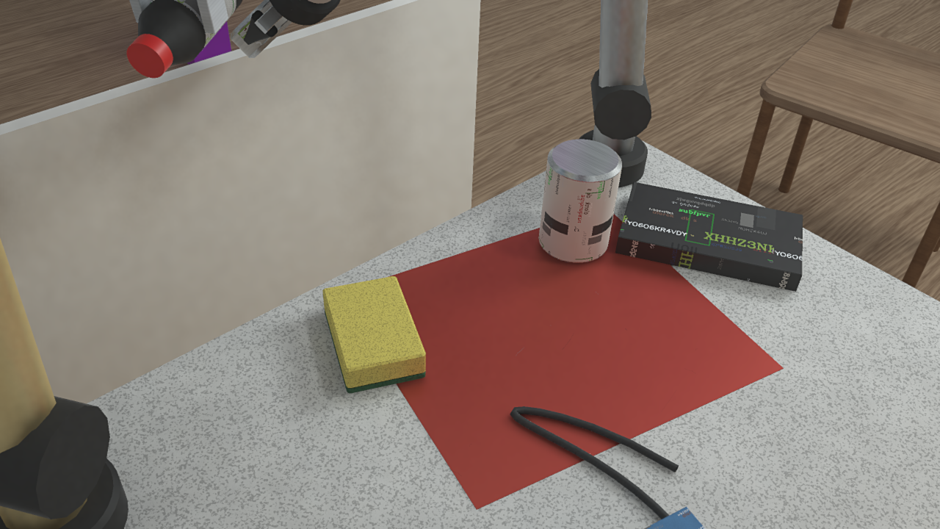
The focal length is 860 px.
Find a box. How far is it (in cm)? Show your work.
Location: (713, 236)
Edge pixels: (624, 216), (802, 253)
Size in the image = √((802 - 624)² + (253 - 216)²) = 182 px
Real size ≈ 18.5 cm
Depth = focal length × real size / size in the image = 860 × 18.5 / 182 = 87.4 cm
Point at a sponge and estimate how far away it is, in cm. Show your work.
Location: (373, 334)
Edge pixels: (333, 344), (412, 322)
Size in the image = √((412 - 333)² + (344 - 322)²) = 82 px
Real size ≈ 7.4 cm
Depth = focal length × real size / size in the image = 860 × 7.4 / 82 = 77.6 cm
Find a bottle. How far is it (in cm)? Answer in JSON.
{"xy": [170, 35], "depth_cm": 64.7}
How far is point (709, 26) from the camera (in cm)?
303.9
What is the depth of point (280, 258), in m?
1.223
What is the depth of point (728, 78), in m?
2.747
